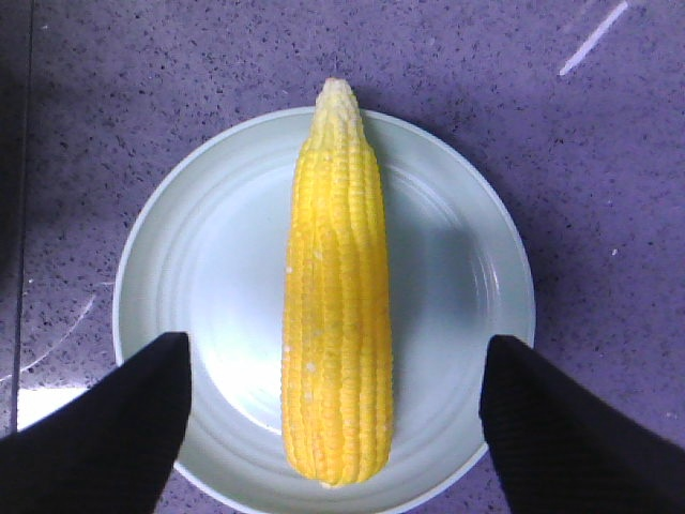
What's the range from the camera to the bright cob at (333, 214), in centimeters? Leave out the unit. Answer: 23
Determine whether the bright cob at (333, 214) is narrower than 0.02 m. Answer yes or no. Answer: No.
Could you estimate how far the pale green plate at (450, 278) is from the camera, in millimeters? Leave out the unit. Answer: 268
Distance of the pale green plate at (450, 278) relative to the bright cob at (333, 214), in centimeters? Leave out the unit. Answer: 8
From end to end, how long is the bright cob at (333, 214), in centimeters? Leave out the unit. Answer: 18
